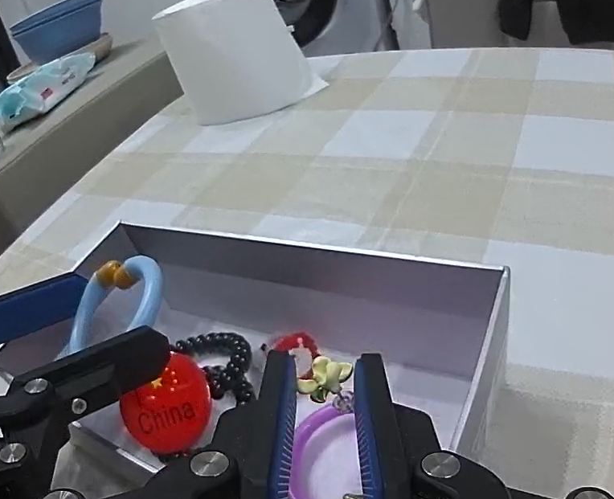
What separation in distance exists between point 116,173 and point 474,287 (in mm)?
382

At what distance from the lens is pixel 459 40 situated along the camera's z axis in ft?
3.383

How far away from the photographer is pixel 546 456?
153 mm

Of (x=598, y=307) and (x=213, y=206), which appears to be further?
(x=213, y=206)

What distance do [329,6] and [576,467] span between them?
1.329 meters

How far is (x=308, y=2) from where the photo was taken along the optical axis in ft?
4.184

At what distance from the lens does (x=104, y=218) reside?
14.99 inches

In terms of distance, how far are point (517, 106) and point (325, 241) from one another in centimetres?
19.7

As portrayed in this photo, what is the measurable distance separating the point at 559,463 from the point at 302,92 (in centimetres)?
39.7

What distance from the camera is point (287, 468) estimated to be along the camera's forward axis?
89 mm

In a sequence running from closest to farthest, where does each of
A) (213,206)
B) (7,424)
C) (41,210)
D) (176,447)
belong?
(7,424) < (176,447) < (213,206) < (41,210)

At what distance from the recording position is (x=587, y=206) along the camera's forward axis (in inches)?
9.64

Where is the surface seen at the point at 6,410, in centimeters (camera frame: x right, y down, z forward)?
(-7.9, 4.2, 10.8)

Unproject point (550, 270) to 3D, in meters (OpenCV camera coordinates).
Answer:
(0.118, 0.011, 0.220)

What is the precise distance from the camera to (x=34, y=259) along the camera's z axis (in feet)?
1.195

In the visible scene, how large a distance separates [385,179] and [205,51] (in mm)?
223

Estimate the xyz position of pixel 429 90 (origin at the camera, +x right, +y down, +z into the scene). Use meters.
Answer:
(0.106, -0.138, 0.405)

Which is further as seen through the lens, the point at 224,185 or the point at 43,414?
the point at 224,185

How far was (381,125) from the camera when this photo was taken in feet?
1.230

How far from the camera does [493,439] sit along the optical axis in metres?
0.166

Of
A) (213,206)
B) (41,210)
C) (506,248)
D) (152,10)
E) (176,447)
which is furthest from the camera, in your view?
(152,10)

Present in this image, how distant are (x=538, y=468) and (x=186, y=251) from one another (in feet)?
0.565

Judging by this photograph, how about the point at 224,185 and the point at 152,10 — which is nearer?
the point at 224,185
